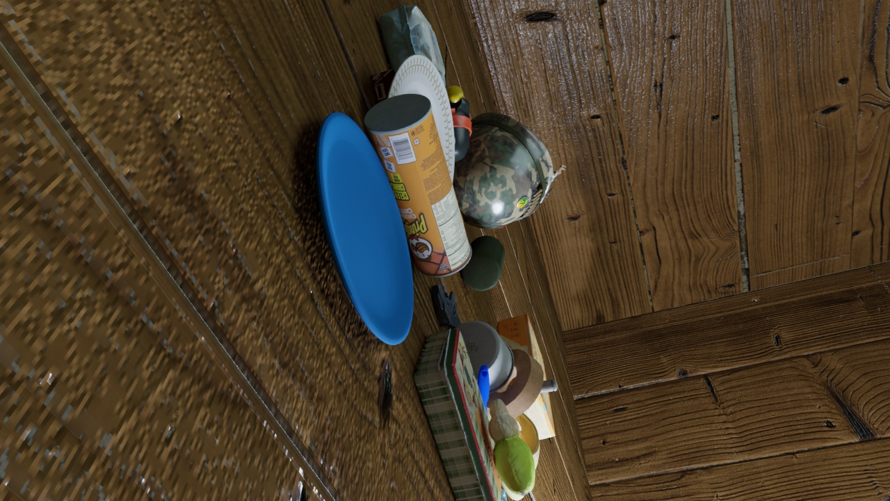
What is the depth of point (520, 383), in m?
0.872
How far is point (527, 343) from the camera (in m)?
1.199
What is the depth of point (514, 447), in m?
0.748
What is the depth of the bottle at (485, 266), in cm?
119.1
